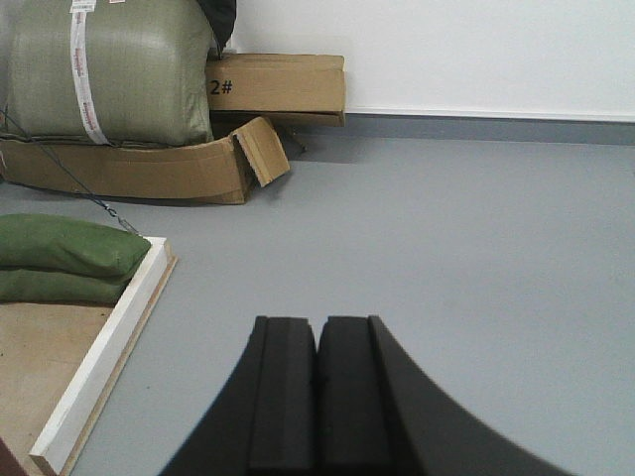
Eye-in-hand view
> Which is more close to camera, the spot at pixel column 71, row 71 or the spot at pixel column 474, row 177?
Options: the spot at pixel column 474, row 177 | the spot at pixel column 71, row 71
the spot at pixel column 71, row 71
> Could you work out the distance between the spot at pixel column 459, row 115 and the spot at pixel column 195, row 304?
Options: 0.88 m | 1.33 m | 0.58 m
1.33 m
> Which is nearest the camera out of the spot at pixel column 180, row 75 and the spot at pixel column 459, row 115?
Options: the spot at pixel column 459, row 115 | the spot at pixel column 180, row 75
the spot at pixel column 180, row 75
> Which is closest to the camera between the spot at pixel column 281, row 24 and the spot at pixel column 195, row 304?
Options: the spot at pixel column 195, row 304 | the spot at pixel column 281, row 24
the spot at pixel column 195, row 304
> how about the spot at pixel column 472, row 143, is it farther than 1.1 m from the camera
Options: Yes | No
Yes
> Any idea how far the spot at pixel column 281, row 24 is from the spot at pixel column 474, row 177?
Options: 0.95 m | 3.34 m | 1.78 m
0.95 m
